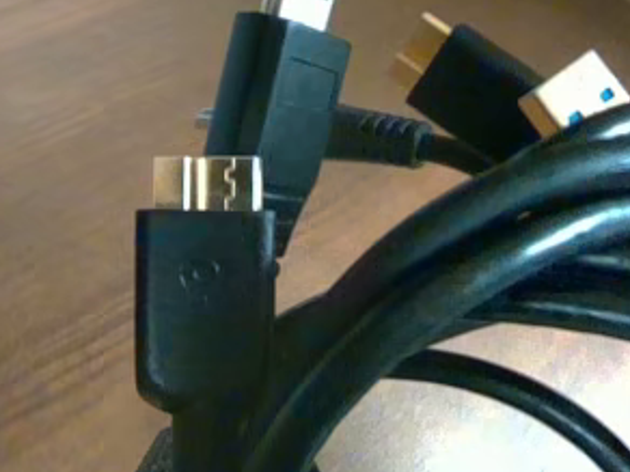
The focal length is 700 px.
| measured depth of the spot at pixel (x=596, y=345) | 22.2 in |
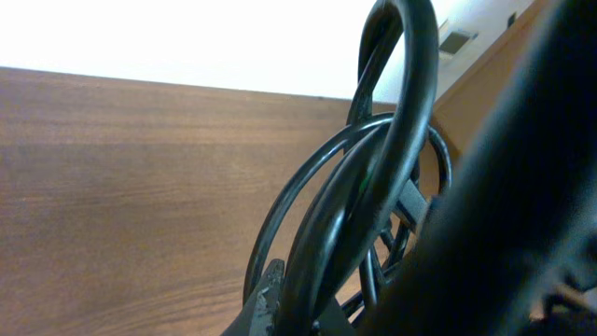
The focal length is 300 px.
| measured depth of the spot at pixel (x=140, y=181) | 17.2 in |
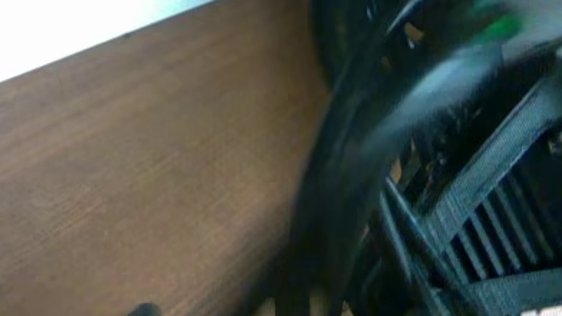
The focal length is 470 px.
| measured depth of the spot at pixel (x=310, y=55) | 31.1 in |
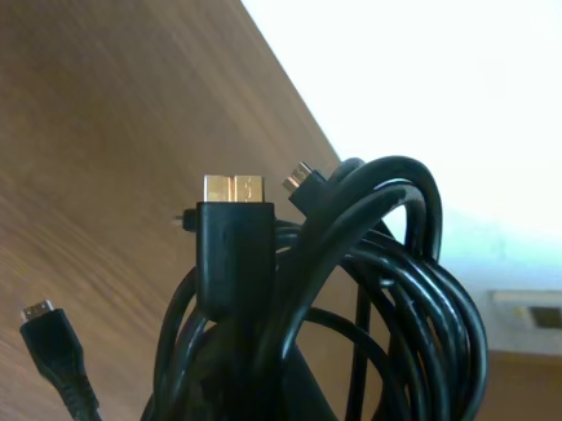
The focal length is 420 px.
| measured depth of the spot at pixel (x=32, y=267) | 12.9 in |
